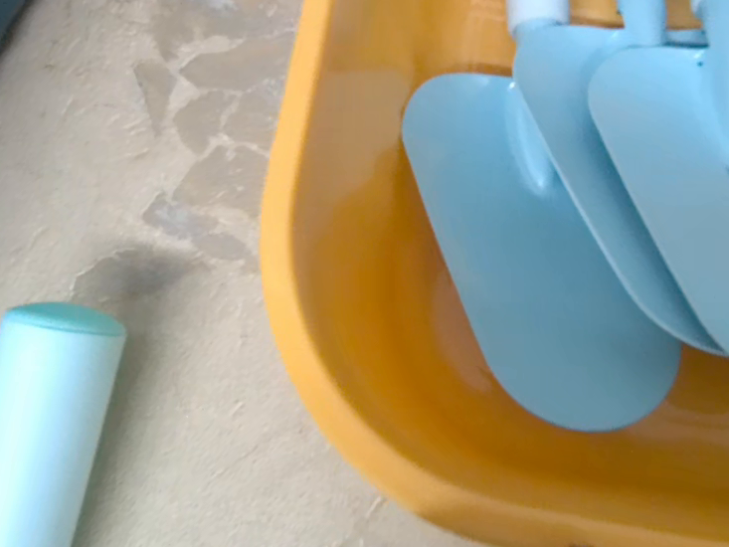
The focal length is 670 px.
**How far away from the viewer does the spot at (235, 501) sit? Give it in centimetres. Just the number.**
17.8

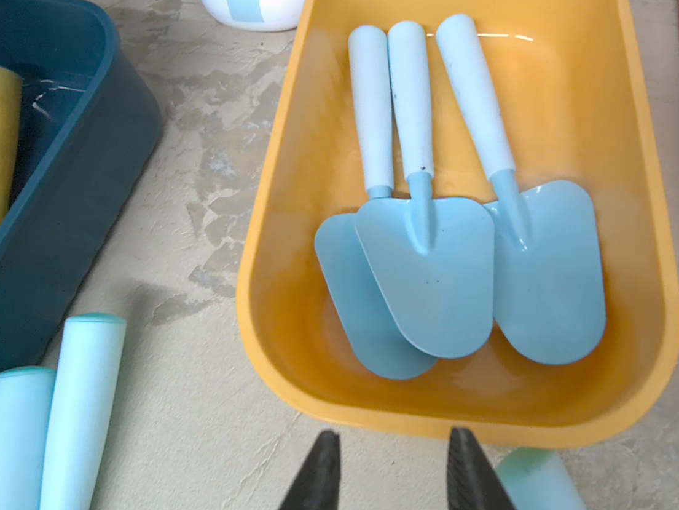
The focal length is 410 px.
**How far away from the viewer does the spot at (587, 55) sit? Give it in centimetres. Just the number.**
21.6

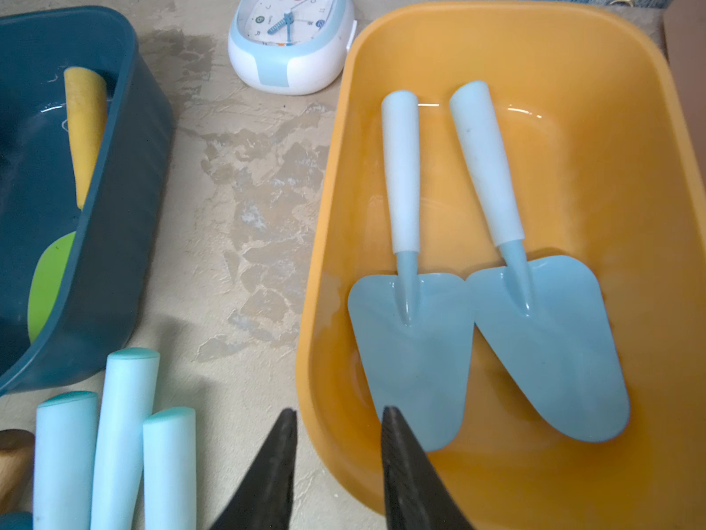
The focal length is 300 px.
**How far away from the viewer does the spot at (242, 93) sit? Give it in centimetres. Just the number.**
25.5

